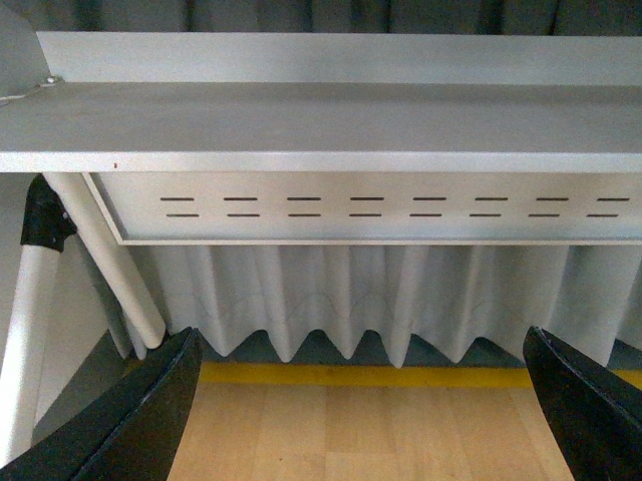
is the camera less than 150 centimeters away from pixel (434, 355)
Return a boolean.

True

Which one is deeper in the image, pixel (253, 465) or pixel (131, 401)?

pixel (253, 465)

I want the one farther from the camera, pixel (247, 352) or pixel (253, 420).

pixel (247, 352)

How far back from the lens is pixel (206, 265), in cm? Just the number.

66.8

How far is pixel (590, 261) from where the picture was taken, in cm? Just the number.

63.3

